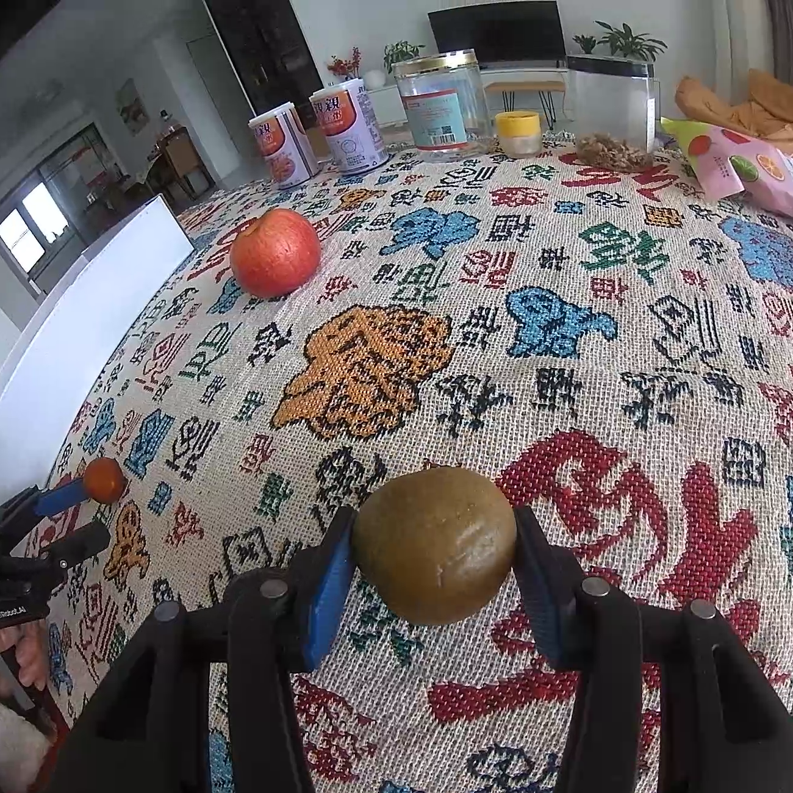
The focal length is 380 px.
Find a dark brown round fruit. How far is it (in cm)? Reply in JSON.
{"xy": [434, 535], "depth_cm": 9.0}
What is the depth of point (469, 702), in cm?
9.9
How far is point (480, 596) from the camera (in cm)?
9.2
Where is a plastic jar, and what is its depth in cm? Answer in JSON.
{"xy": [519, 127], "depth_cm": 27.7}
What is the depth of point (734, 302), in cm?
15.6
